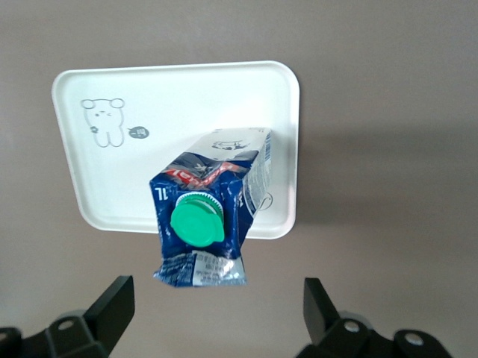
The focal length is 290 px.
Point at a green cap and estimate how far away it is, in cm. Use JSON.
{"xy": [198, 216], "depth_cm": 17.0}
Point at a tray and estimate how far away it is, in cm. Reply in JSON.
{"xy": [128, 119], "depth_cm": 36.3}
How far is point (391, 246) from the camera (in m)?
0.373
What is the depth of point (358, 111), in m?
0.326
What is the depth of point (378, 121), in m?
0.326
